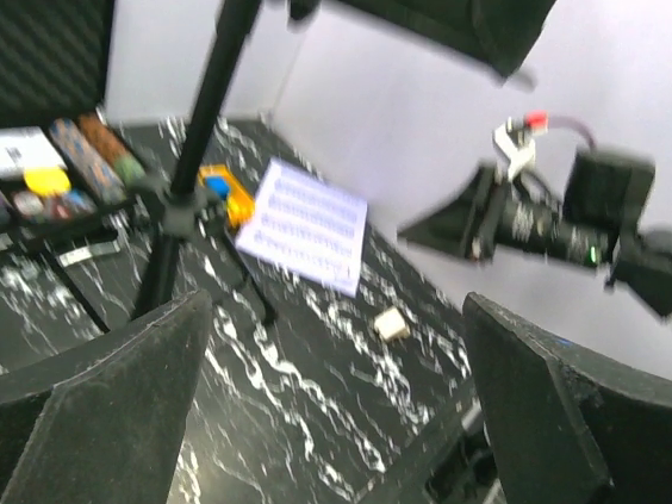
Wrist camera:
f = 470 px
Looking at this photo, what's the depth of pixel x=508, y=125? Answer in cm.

Depth: 50.3 centimeters.

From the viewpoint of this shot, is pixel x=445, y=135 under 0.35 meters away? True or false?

false

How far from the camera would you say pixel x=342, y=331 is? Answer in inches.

It's 27.5 inches away.

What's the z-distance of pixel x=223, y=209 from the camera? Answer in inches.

Somewhere near 14.5 inches.

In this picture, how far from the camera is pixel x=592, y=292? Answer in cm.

The camera is 74.7 centimeters from pixel x=592, y=292.

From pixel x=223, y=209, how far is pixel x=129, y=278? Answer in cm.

Close to 29.4 centimeters.

